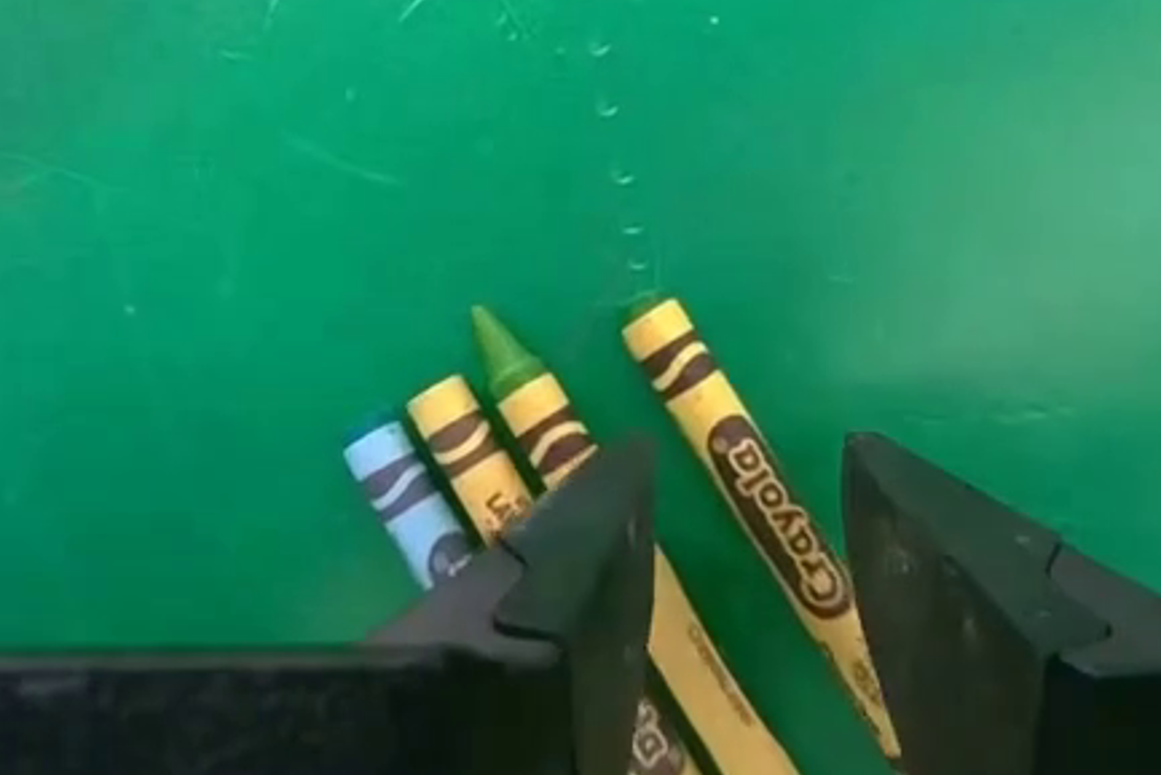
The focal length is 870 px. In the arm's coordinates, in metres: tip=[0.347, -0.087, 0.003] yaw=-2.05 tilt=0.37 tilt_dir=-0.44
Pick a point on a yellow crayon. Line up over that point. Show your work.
Yellow crayon: pixel (470, 457)
Spot straight below the gripper: (750, 463)
Error right in the picture ≈ -0.037 m
Error up in the picture ≈ 0.001 m
Picture right, in the arm's axes = (cos(yaw), sin(yaw)) = (cos(-2.05), sin(-2.05)) = (-0.461, -0.887)
Picture up, in the arm's axes = (-sin(yaw), cos(yaw)) = (0.887, -0.461)
Move = error right × picture right + error up × picture up = -0.037 × (-0.461, -0.887) + 0.001 × (0.887, -0.461) = (0.018, 0.032) m
Target = tip + move = (0.347, -0.087) + (0.018, 0.032) = (0.365, -0.055) m
Length of the move = √(0.018² + 0.032²) = 0.037 m
Lined up to begin with (within 0.02 m)? 0.037 ≥ 0.02, so no
